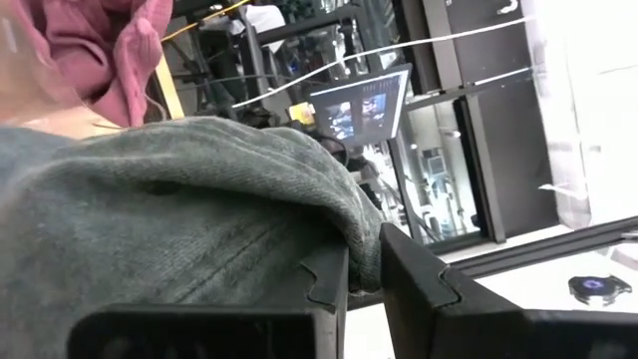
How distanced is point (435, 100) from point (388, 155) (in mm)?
750

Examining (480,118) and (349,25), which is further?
(480,118)

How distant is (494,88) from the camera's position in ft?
10.541

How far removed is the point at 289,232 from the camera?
10.0 centimetres

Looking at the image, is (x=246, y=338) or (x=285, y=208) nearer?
(x=246, y=338)

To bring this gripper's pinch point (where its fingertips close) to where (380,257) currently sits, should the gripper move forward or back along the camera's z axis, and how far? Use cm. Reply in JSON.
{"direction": "back", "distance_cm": 2.2}

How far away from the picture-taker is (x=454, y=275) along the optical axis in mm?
69

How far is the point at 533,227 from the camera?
3394 millimetres

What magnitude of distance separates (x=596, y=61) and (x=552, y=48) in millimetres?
443

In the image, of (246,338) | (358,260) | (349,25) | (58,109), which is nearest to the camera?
(246,338)

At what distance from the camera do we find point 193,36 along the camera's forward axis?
2646 mm

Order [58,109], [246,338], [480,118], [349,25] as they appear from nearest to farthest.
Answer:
[246,338] → [58,109] → [349,25] → [480,118]

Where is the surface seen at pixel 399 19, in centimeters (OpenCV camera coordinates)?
(77.8, -164.9, 323.9)

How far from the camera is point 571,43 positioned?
8.766 ft

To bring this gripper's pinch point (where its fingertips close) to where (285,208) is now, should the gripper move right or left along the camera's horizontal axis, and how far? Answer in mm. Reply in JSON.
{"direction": "left", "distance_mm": 21}

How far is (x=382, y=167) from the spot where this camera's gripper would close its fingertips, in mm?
3587

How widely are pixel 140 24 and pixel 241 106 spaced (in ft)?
2.649

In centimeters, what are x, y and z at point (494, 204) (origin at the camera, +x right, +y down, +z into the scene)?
(182.0, 23.5, 337.9)

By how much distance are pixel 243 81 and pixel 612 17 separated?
2763 millimetres

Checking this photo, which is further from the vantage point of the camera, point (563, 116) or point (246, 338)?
point (563, 116)

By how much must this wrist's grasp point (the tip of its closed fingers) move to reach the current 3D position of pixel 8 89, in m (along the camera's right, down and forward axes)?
(-0.362, -0.124, 0.249)

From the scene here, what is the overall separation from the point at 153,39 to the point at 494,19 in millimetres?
3620

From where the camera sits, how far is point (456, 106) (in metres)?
3.419

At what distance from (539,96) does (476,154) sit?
80.7 cm

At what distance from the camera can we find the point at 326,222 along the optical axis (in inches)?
3.90

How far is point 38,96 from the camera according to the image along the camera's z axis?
0.365m

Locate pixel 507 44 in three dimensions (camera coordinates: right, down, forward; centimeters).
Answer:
(182.5, -135.9, 313.7)
